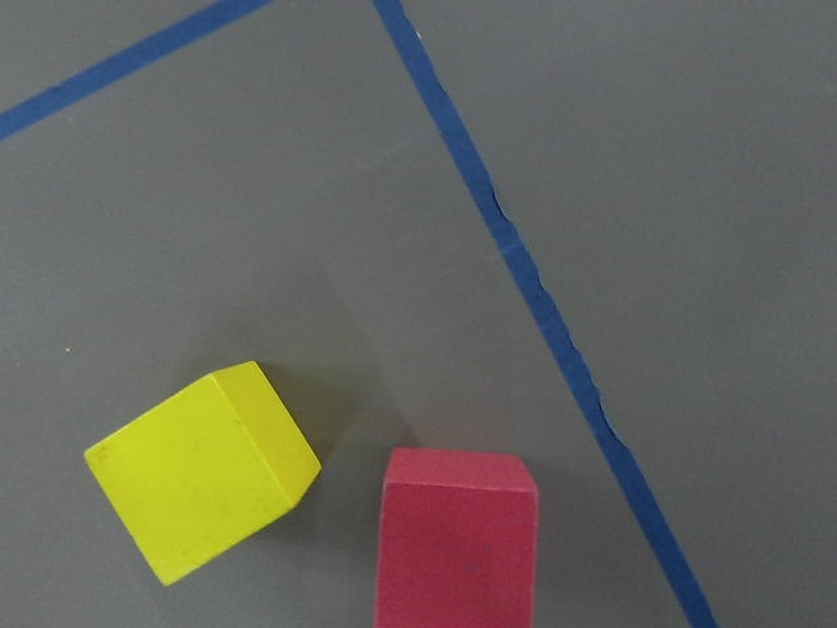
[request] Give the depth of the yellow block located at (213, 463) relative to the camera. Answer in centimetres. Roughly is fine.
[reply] 19 cm
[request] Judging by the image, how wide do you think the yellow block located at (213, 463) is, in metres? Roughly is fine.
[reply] 0.07 m
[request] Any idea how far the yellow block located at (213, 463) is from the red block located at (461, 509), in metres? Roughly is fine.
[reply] 0.08 m
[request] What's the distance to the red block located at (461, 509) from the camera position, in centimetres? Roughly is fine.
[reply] 19 cm
